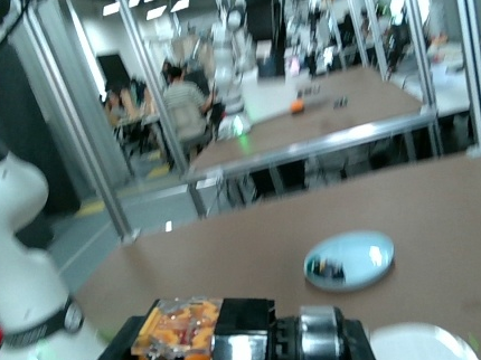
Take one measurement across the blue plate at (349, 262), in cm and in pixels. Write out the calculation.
Actual span ≈ 18.2 cm
Edges: (305, 272), (393, 250)
Span in the image = √((393 − 305)² + (272 − 250)²) = 91 px
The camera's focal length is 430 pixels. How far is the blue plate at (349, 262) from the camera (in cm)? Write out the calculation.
Distance from the camera = focal length × actual span ÷ span in the image = 430 × 18.2 ÷ 91 = 86.0 cm
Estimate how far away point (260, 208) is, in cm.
135.2
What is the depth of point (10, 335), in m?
0.686
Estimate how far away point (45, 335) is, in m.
0.702
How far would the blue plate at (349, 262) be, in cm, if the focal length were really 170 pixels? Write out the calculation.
Distance from the camera = focal length × actual span ÷ span in the image = 170 × 18.2 ÷ 91 = 34.0 cm
